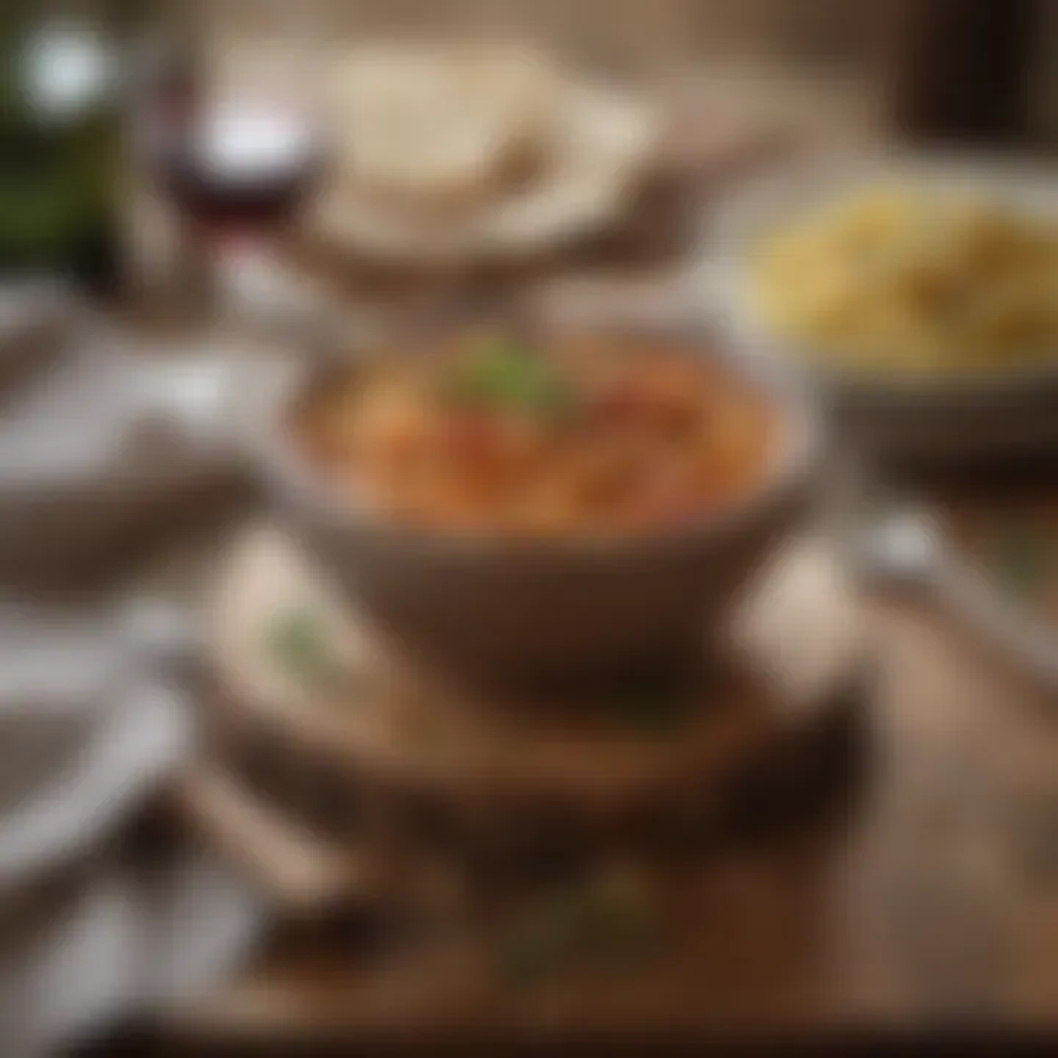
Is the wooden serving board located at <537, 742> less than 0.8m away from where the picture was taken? no
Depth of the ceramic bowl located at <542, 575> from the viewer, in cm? 103.3cm
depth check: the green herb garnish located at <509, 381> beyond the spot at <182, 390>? no
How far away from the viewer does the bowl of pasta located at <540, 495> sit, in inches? 41.8in
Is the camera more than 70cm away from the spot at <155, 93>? yes
